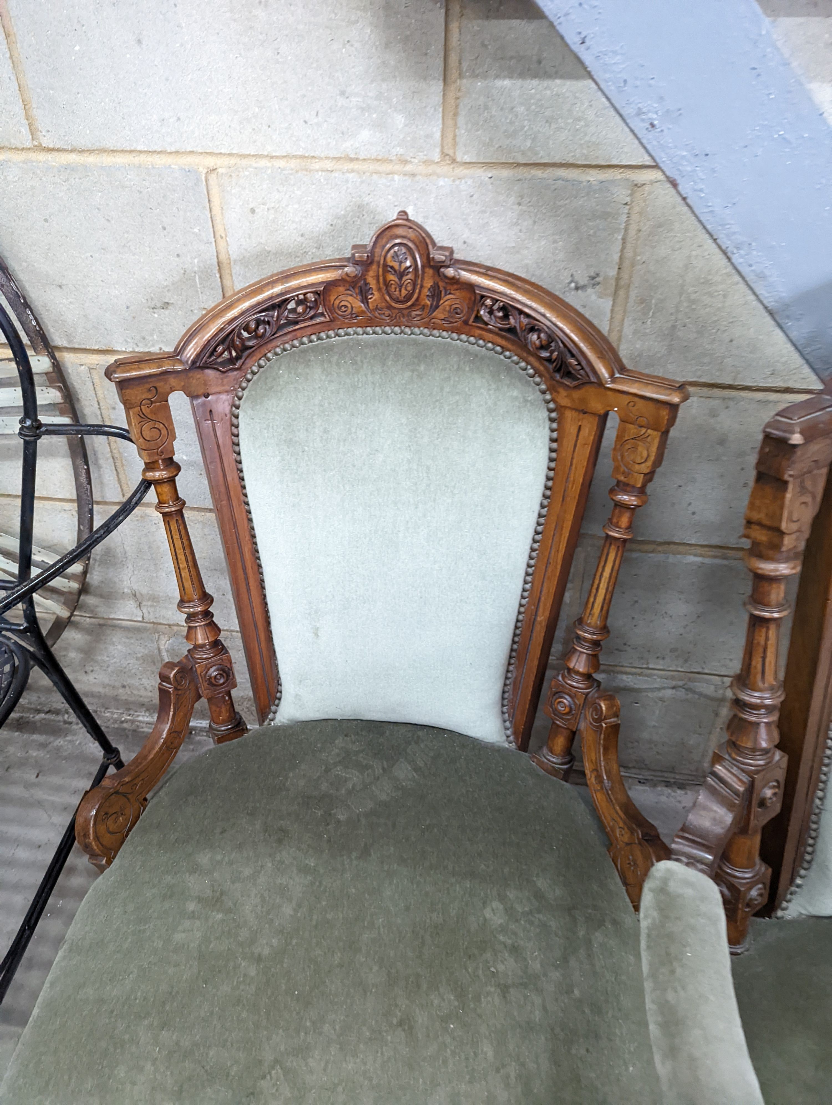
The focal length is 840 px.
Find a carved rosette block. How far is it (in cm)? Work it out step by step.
Position in the image: (400, 282)
Edges: (324, 286), (469, 284)
Apparent size = sqrt((469 - 324)^2 + (286 - 284)^2) = 145 px
Physical size: about 12.1 cm
Depth = focal length * physical size / apparent size = 840 * 12.1 / 145 = 70.1 cm
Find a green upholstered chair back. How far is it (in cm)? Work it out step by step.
Position in the image: (400, 478)
Edges: (360, 248), (444, 725)
Apparent size = sqrt((444 - 360)^2 + (725 - 248)^2) = 484 px
Physical size: about 43.9 cm
Depth = focal length * physical size / apparent size = 840 * 43.9 / 484 = 76.2 cm
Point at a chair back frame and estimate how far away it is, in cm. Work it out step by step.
Position in the image: (400, 305)
Edges: (129, 426), (654, 471)
Apparent size = sqrt((654 - 129)^2 + (471 - 426)^2) = 527 px
Physical size: about 45.6 cm
Depth = focal length * physical size / apparent size = 840 * 45.6 / 527 = 72.7 cm
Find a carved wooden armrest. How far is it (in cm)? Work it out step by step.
Position in the image: (181, 675)
Edges: (106, 865), (164, 361)
Apparent size = sqrt((164 - 106)^2 + (865 - 361)^2) = 507 px
Physical size: about 49.3 cm
Depth = focal length * physical size / apparent size = 840 * 49.3 / 507 = 81.7 cm
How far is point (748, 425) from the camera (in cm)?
92.6
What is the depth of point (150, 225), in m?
0.917
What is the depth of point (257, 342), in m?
0.735
